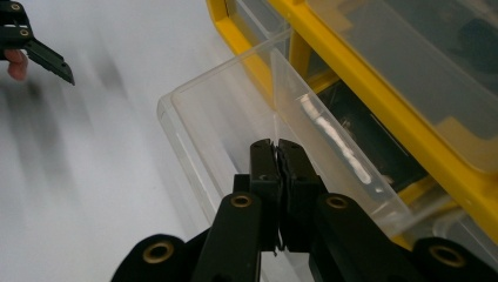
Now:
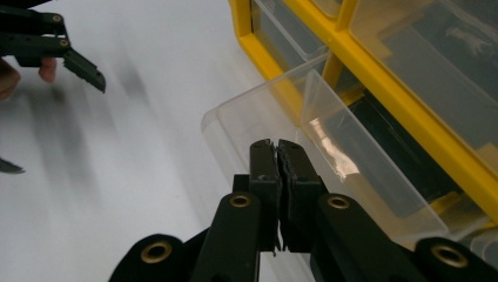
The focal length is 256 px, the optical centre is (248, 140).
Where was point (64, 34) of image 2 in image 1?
[26, 24]
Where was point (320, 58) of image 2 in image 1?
[281, 35]
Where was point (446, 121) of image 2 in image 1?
[406, 95]
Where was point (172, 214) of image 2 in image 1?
[148, 206]
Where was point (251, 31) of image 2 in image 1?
[227, 14]
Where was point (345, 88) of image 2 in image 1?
[319, 71]
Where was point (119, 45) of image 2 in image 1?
[95, 36]
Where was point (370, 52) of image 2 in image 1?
[328, 25]
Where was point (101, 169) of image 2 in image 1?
[78, 163]
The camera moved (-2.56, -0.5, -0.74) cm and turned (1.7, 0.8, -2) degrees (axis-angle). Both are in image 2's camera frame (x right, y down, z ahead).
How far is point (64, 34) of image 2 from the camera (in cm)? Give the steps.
Same point in image 1: (26, 24)
Lens distortion: small
With the camera's turn undone = (26, 24) rotated by (-1.7, -0.8, 2) degrees = (27, 24)
Disparity in x = 27 - 64 = -37 px
Pixels from centre = 27 - 248 = -221 px
Depth = (focal length × move right - pixels from centre × move ahead) / disparity = (256 × (-2.56) - (-221) × (-0.74)) / (-37) = (-655.36 - 163.54) / (-37) = -818.9 / (-37) = 22.1 cm
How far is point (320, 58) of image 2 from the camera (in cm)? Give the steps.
Same point in image 1: (281, 35)
Lens distortion: small
With the camera's turn undone = (281, 35) rotated by (-1.7, -0.8, 2) degrees = (280, 45)
Disparity in x = 280 - 320 = -40 px
Pixels from centre = 280 - 248 = 32 px
Depth = (focal length × move right - pixels from centre × move ahead) / disparity = (256 × (-2.56) - 32 × (-0.74)) / (-40) = (-655.36 - (-23.68)) / (-40) = -631.68 / (-40) = 15.8 cm
